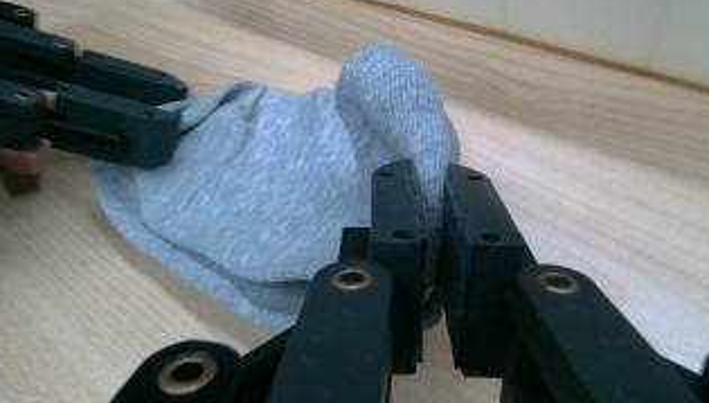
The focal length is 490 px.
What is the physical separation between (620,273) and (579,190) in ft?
0.10

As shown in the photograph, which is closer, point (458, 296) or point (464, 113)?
point (458, 296)

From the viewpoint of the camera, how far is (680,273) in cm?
12.9

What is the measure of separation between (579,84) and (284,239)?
0.12 m

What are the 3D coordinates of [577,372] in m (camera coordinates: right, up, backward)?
(0.024, -0.018, -0.051)

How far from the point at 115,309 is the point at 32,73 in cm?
9.2

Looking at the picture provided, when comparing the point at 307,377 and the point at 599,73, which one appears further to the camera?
the point at 599,73

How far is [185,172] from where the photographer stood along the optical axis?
0.19 metres

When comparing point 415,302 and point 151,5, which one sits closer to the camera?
point 415,302

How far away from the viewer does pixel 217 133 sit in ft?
0.63

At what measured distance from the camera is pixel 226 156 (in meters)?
0.19

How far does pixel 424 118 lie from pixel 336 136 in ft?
0.27

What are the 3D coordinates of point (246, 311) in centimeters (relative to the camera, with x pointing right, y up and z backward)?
(-3.2, -3.3, -14.9)

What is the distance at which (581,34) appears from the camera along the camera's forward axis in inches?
6.82

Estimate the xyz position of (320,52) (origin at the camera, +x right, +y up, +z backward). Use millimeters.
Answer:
(-15, 68, -224)

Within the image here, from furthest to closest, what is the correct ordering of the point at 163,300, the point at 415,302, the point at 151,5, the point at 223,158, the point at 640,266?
the point at 151,5 → the point at 223,158 → the point at 163,300 → the point at 640,266 → the point at 415,302

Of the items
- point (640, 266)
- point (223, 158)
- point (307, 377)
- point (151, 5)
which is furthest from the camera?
point (151, 5)

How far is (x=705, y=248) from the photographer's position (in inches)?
5.18

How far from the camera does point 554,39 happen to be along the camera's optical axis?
0.598 feet

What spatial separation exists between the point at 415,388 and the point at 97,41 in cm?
25.6

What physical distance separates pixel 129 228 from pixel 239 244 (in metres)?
0.05

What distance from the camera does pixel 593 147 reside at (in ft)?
0.52

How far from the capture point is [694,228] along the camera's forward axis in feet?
0.45
